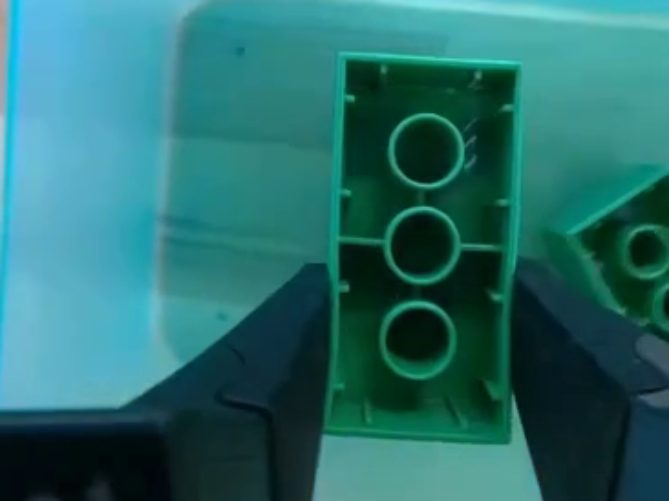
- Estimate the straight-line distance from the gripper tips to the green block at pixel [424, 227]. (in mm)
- 12 millimeters
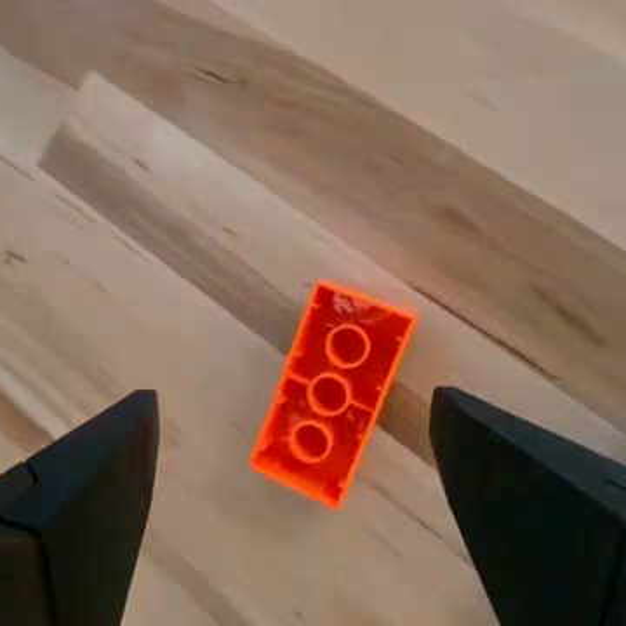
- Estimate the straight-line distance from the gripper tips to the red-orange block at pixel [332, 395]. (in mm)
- 67 millimeters
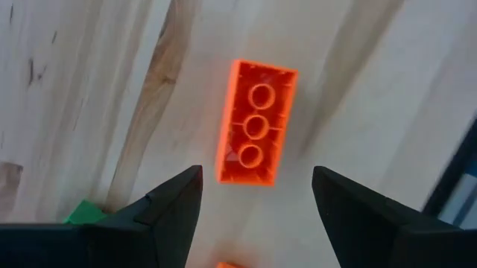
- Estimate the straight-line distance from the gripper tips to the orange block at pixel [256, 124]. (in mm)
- 35 millimeters
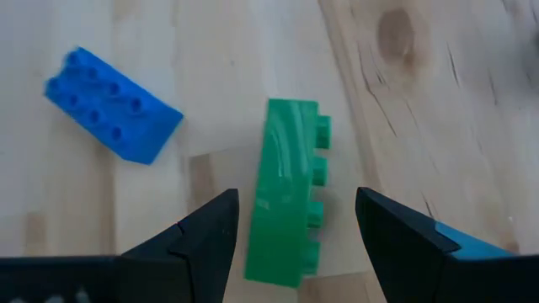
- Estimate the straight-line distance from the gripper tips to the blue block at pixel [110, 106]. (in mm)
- 99 millimeters
